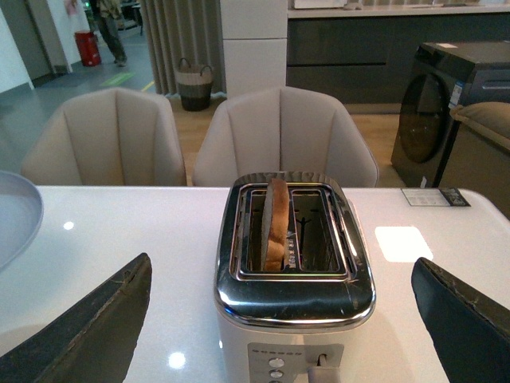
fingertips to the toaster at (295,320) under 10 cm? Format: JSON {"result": false}
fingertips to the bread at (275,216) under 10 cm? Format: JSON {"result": false}
